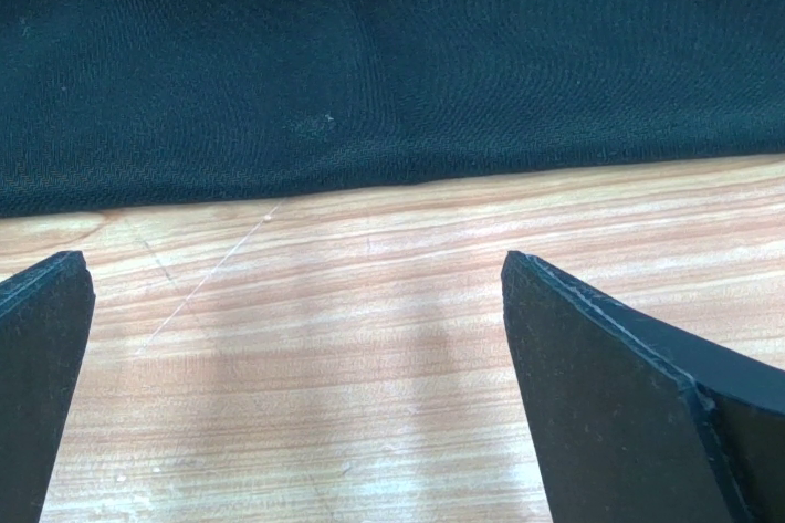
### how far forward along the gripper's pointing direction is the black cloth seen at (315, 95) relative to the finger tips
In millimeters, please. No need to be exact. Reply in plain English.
Close to 90 millimetres.

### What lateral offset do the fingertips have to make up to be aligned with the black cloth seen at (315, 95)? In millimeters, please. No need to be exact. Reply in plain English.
It's 6 millimetres right.

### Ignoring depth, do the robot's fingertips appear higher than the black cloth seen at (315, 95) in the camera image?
No.

